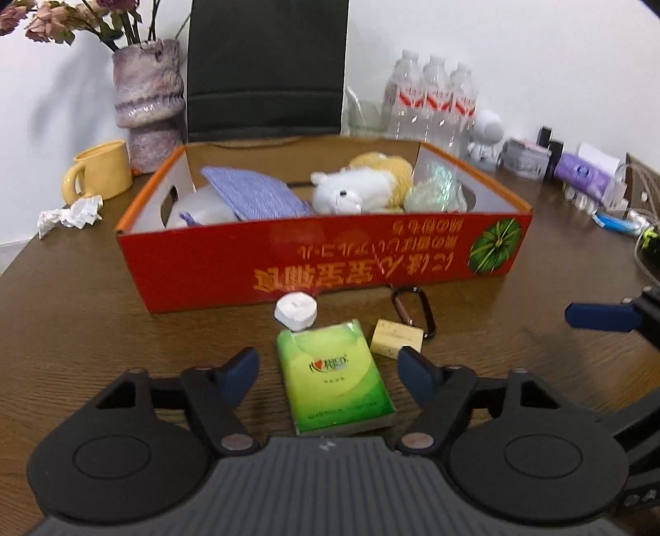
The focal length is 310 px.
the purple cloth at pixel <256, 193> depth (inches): 9.9
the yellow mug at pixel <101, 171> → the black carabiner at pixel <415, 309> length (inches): 18.3
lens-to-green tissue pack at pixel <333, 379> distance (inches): 6.0
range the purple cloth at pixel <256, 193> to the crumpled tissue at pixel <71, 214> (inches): 11.8
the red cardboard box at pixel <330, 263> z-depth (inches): 8.3
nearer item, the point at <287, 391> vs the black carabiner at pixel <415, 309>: point at <287, 391>
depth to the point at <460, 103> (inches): 20.5
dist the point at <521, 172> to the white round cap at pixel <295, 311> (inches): 27.0
